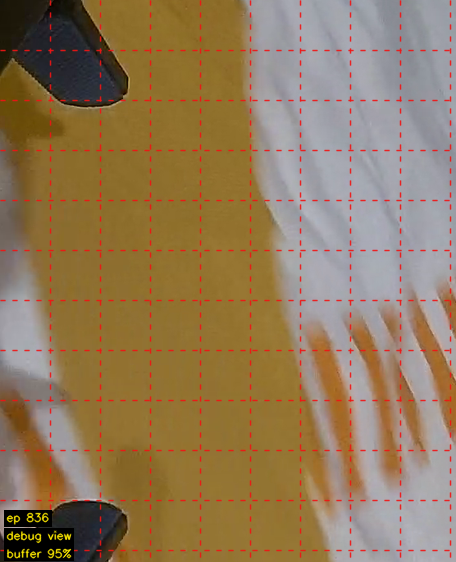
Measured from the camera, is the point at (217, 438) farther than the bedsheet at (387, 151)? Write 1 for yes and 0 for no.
0
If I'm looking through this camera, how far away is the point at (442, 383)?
About 345 mm.
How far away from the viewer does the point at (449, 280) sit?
Roughly 379 mm from the viewpoint.
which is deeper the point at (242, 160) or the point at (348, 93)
The point at (348, 93) is more distant.
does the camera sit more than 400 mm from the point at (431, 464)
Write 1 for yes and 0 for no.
0
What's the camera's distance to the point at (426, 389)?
About 336 mm.
